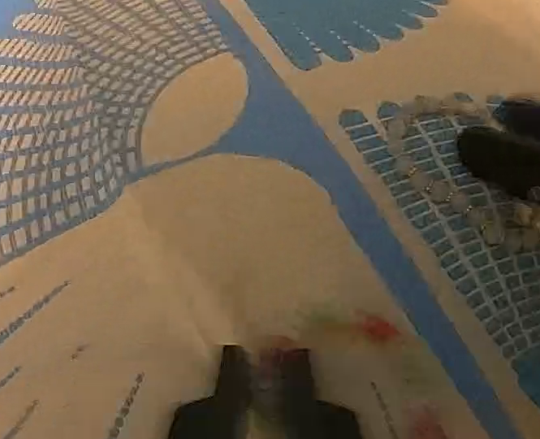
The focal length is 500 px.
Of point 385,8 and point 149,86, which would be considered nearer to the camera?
point 149,86

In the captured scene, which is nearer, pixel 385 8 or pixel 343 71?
pixel 343 71

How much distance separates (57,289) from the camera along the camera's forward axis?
5.35 inches

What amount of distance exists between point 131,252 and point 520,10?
212mm

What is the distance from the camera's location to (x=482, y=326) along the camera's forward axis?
5.27 inches

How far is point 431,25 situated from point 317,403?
0.555 feet

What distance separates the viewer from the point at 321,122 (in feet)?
0.55

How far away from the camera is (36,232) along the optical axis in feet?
0.48

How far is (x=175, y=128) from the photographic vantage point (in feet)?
0.54

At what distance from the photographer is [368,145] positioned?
0.539ft

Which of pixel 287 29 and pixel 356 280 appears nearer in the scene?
pixel 356 280

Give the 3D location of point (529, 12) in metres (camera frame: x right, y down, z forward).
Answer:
(0.129, -0.105, 0.212)

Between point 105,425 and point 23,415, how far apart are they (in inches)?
0.97

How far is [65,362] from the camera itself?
4.94 inches

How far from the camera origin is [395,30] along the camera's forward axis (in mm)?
196

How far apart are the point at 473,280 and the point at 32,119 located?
6.32 inches

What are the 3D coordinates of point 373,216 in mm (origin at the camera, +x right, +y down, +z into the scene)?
(32, -1, 151)
